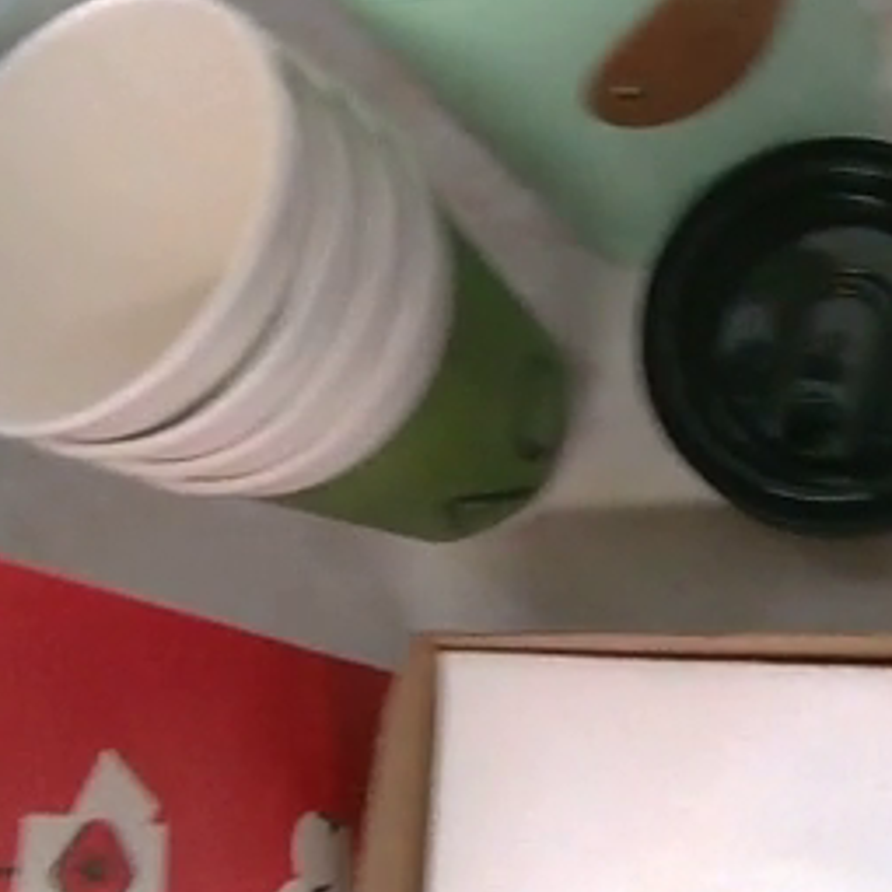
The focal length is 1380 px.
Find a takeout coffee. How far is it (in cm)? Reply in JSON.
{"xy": [830, 334], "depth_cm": 32.5}
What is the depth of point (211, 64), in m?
0.256
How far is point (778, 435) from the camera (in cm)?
32.0
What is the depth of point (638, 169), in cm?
31.9
